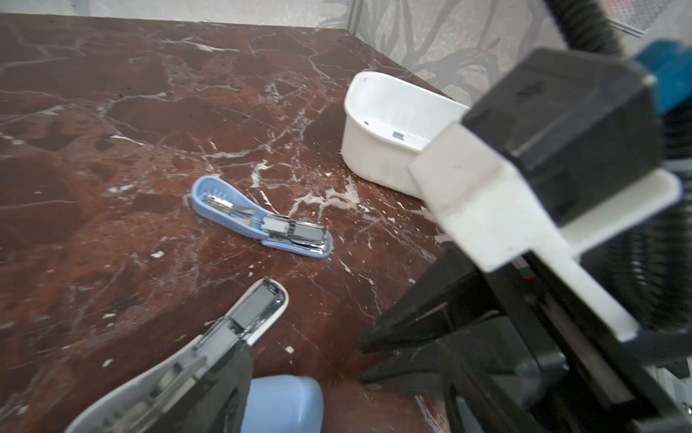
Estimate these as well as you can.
For the light blue plastic stapler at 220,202 to get to the white oval plastic tub at 397,114, it must be dragged across the image to the right.
Along the image's vertical axis, the light blue plastic stapler is displaced from the white oval plastic tub at 397,114 in this direction: down.
Compared with the white oval plastic tub at 397,114, the light blue plastic stapler is, in distance from the camera, closer.
